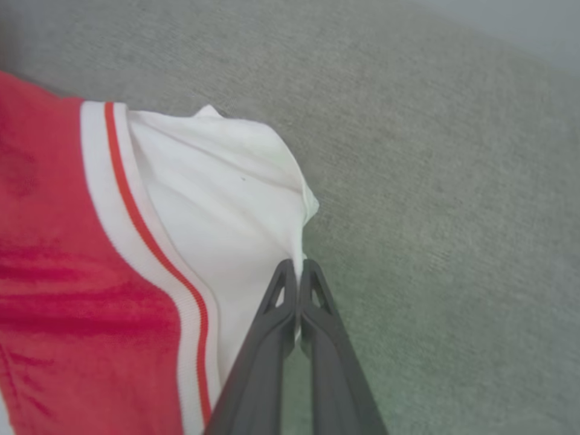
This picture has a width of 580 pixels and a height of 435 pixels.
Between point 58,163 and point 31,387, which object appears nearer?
point 31,387

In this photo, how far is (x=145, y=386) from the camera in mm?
110

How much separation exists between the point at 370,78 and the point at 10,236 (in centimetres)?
18.5

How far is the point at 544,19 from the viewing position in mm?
265

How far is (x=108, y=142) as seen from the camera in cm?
13.0

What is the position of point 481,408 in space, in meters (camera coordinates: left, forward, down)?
(-0.082, 0.124, 0.082)

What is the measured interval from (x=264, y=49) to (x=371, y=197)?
0.338 ft

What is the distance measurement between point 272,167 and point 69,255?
9.1 cm

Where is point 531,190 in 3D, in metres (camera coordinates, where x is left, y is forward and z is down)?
(-0.127, 0.154, -0.014)

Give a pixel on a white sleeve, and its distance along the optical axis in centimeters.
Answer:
[210, 194], 13.1 centimeters

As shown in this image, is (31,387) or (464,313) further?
(464,313)

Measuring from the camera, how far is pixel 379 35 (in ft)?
0.592

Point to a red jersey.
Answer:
(29, 242)

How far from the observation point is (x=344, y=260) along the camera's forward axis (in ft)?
0.447

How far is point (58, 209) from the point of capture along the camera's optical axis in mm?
124

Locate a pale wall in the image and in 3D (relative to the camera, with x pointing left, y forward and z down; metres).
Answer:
(572, 35), at (-0.266, 0.265, -0.171)

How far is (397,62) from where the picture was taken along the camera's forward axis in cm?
17.3

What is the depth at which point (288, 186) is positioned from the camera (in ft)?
0.434

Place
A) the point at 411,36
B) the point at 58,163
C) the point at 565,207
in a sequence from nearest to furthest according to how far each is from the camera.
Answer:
the point at 58,163 → the point at 565,207 → the point at 411,36

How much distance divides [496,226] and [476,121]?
0.200 ft
